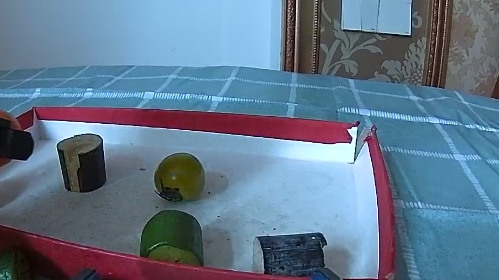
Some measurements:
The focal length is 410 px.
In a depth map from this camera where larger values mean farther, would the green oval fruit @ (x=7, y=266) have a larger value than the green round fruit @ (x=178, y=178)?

no

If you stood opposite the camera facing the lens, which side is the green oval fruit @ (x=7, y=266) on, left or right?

right

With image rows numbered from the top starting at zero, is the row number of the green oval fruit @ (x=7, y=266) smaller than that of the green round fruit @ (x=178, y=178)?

no

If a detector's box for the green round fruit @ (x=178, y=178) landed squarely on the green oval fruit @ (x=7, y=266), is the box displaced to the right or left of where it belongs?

left

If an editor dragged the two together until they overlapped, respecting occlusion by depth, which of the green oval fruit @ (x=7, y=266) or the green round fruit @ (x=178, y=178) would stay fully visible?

the green oval fruit

